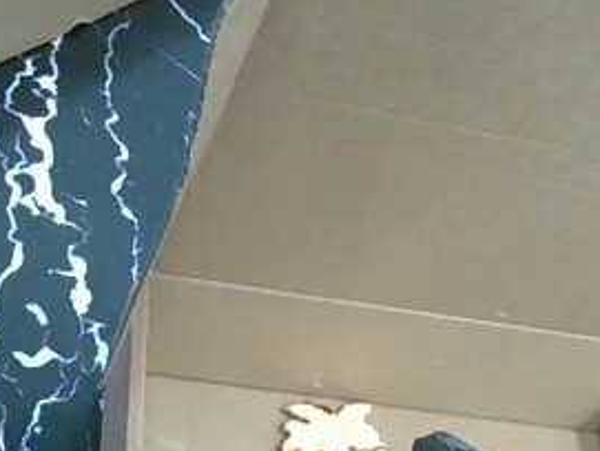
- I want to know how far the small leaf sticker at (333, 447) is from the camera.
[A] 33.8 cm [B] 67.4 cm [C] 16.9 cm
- A
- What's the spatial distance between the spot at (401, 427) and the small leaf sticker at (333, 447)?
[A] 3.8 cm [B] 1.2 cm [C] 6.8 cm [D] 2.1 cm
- A
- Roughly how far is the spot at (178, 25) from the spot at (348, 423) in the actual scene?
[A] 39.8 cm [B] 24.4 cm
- B
